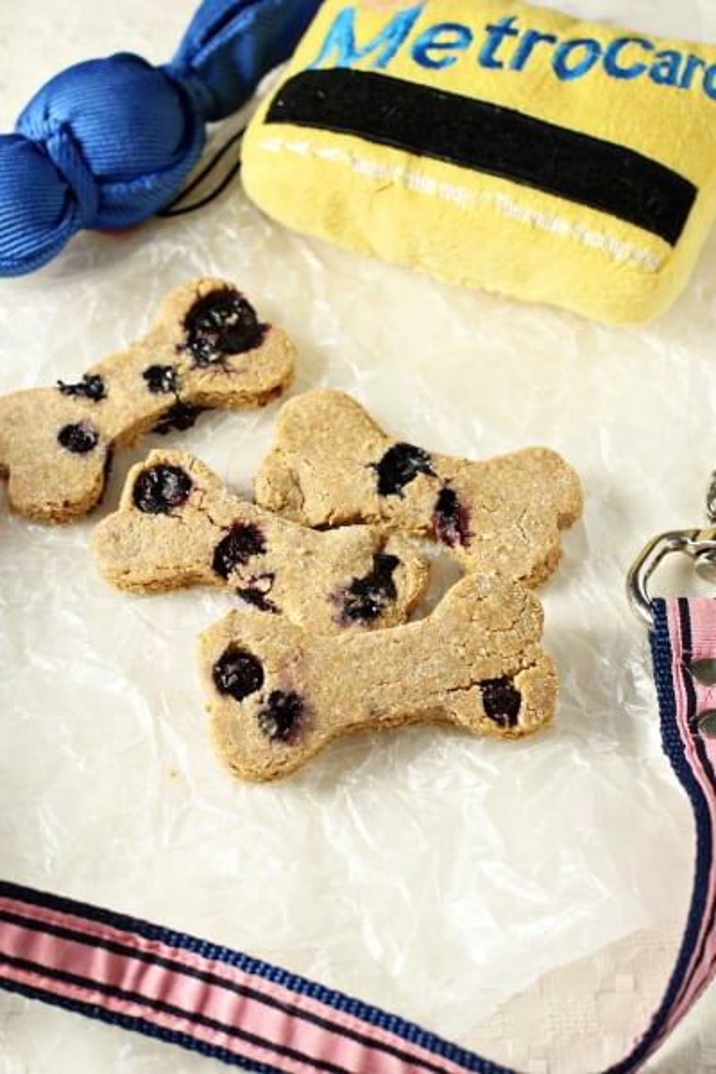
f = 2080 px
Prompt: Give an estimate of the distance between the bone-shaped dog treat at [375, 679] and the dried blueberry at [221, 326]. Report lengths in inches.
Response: Approx. 4.5 in

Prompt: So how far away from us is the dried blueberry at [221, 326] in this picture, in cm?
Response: Approx. 56.1 cm

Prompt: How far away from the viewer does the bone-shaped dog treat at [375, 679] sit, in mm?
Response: Approx. 509 mm

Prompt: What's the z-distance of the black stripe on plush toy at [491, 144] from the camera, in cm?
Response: Approx. 55.2 cm

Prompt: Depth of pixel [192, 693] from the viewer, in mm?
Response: Approx. 526 mm

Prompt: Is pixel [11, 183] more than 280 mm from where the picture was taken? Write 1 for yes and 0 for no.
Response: 1

